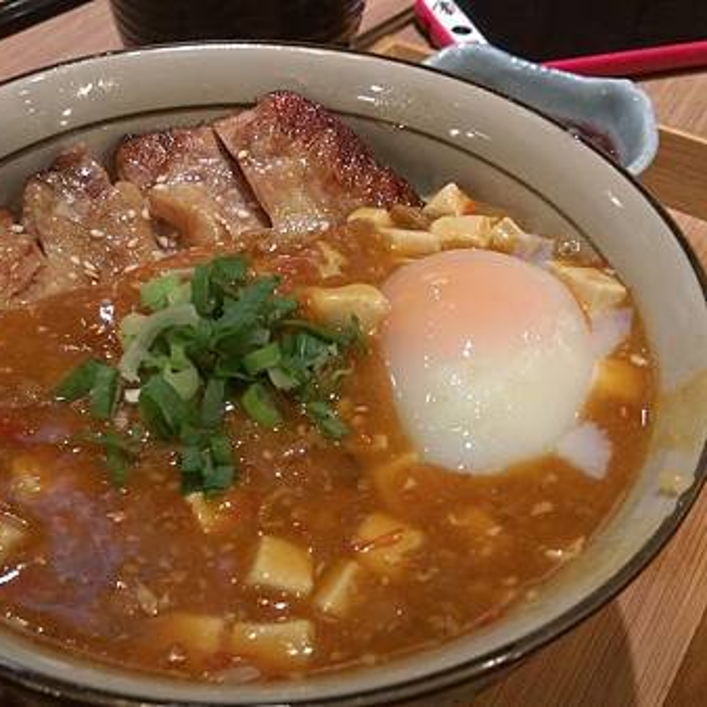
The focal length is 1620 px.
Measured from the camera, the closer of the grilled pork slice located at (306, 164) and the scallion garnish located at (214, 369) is the scallion garnish.
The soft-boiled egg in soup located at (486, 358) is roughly 4cm across.
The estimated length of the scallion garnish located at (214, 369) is 6cm.
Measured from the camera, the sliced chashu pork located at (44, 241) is 37cm away.
